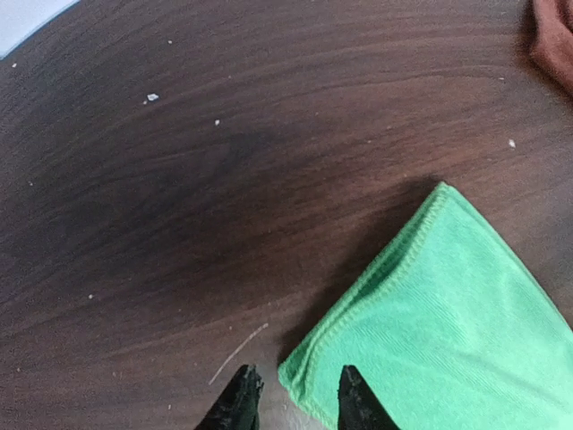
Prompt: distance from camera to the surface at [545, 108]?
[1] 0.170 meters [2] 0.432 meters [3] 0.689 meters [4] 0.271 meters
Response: [1]

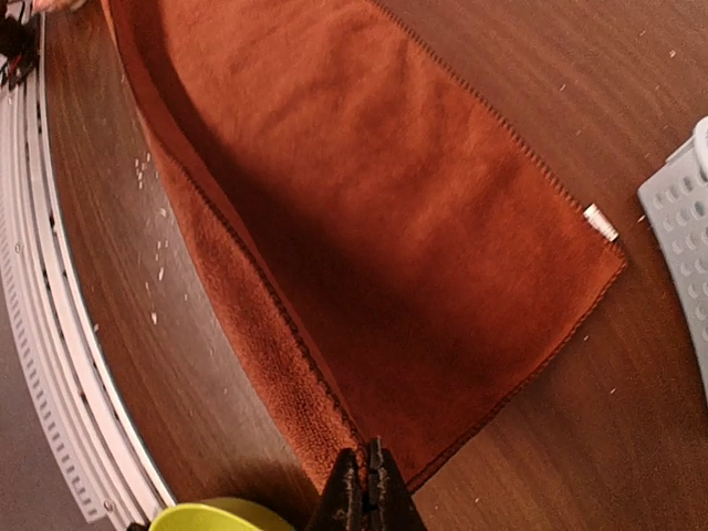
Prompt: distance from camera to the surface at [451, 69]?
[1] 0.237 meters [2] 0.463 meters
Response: [1]

